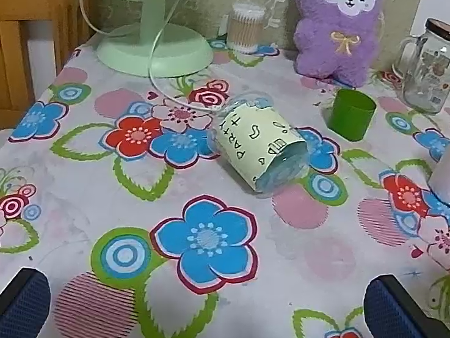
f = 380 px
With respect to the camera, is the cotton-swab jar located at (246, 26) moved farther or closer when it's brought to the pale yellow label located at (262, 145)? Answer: closer
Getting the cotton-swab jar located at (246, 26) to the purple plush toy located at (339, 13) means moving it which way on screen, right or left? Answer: right
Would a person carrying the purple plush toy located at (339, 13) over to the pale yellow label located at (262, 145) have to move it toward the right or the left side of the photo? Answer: left
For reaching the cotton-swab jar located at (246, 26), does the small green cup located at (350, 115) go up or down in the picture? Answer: up
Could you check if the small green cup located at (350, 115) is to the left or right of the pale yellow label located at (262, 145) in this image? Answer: right
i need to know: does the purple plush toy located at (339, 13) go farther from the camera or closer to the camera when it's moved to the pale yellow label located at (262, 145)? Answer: closer
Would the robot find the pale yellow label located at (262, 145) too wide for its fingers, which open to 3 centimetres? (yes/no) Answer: yes
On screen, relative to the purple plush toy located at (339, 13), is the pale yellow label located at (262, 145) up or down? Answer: down
